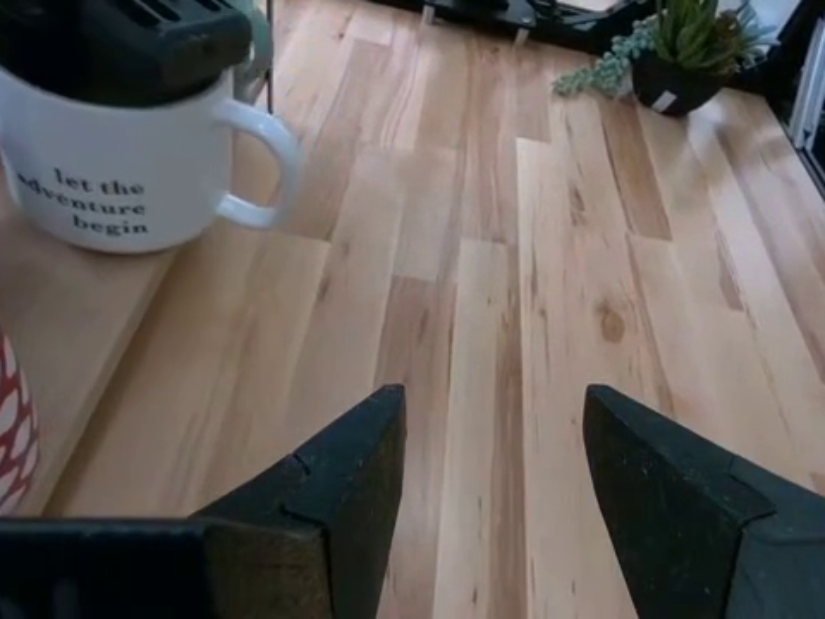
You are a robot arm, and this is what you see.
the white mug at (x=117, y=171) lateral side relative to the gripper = Left.
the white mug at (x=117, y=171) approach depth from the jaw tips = 140 mm.
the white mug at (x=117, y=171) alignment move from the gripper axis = 150 mm left and 33 mm up.
